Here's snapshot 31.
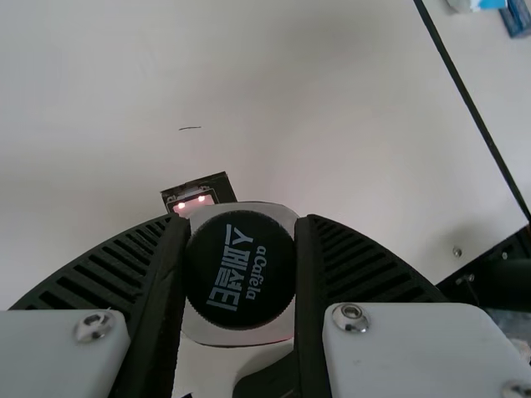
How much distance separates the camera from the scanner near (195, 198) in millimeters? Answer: 329
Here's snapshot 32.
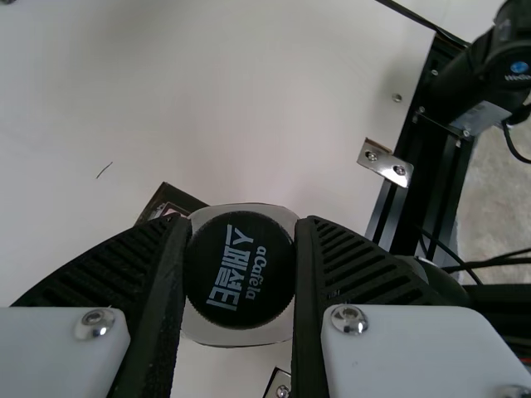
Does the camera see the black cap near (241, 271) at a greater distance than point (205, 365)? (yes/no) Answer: No
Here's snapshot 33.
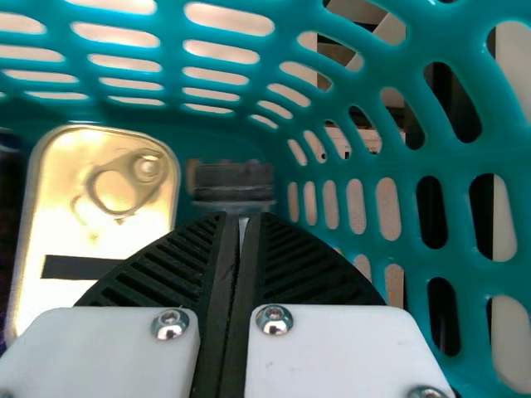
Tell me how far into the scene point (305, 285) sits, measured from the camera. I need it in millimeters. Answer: 88
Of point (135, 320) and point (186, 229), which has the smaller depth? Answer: point (135, 320)
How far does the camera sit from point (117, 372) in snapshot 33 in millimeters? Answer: 59
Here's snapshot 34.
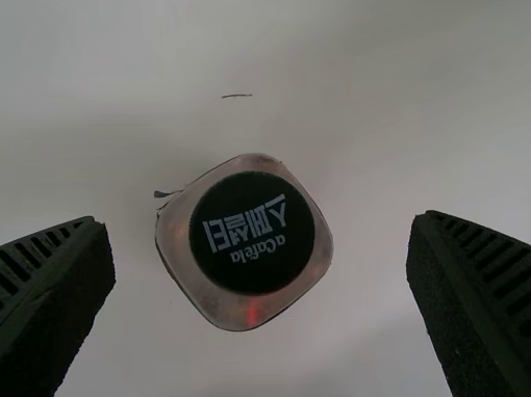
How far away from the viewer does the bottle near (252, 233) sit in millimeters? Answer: 121
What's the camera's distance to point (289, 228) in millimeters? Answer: 122
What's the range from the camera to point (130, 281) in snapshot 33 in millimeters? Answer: 87
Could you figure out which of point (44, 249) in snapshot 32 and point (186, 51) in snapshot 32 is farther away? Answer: point (186, 51) in snapshot 32
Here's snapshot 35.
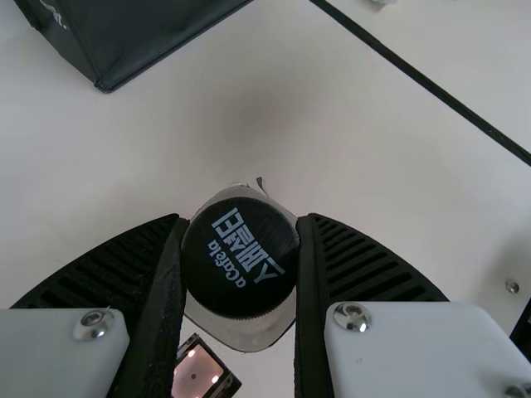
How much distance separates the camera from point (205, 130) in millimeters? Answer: 335
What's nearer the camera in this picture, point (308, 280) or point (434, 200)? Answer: point (308, 280)
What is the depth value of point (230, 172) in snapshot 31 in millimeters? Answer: 345
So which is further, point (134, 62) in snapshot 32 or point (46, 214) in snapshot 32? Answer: point (134, 62) in snapshot 32
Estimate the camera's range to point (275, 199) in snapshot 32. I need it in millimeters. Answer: 349
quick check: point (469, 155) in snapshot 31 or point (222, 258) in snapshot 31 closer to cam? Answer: point (222, 258) in snapshot 31
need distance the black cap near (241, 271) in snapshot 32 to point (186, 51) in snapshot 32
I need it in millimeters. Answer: 342
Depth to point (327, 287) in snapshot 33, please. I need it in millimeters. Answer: 88
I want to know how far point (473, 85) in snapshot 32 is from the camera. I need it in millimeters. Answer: 362
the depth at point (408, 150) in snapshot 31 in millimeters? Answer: 421
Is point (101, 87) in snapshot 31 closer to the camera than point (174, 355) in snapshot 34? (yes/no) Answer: No
